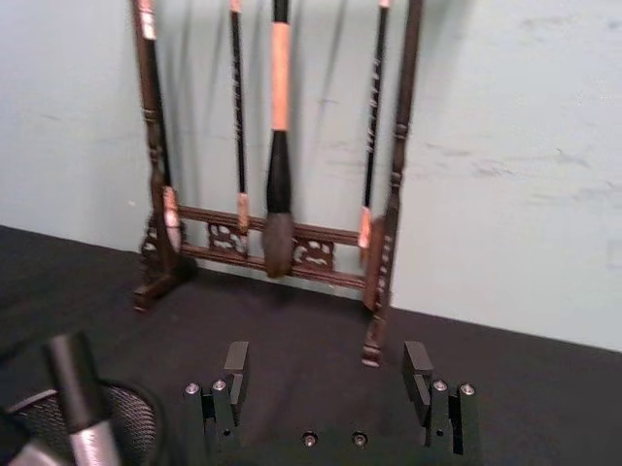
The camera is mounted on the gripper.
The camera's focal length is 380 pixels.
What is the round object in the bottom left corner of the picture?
It is a dark mesh cup with pen-like items in it.

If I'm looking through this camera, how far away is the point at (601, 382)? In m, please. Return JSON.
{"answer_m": 0.326}

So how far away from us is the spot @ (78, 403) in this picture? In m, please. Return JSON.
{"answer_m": 0.178}

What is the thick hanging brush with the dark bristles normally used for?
It is normally used for painting or writing calligraphy with ink.

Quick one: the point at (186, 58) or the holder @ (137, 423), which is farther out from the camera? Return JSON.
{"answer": "point at (186, 58)"}

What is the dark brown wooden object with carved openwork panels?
It is a decorative stand with brushes hanging from it.

